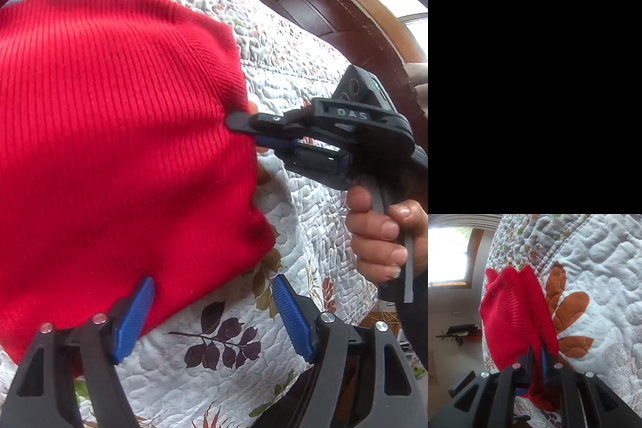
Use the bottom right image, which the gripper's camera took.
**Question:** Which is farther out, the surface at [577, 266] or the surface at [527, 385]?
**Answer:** Farther: the surface at [577, 266]

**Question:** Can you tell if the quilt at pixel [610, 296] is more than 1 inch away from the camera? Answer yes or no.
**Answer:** Yes

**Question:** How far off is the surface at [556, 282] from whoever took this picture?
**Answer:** Maybe 4.4 inches.

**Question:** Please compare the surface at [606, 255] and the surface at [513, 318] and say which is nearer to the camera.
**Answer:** I'd say the surface at [606, 255].

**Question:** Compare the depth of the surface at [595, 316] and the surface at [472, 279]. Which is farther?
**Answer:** It would be the surface at [472, 279].

